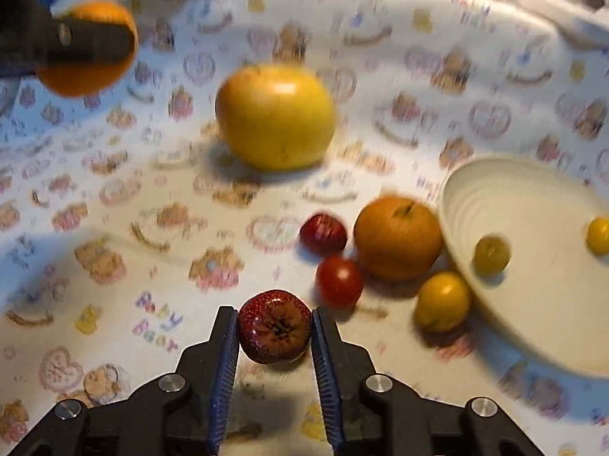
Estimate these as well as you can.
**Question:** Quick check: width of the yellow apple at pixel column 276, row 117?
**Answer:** roughly 3.4 inches

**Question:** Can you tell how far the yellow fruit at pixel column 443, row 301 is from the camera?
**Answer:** roughly 5.9 inches

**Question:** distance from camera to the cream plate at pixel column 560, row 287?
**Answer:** roughly 6.6 inches

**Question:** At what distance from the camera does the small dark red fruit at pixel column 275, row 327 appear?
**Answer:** roughly 4.4 inches

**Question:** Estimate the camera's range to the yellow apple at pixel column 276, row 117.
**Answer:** roughly 8.9 inches

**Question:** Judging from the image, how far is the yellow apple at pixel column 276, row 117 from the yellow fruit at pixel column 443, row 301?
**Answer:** roughly 6.0 inches

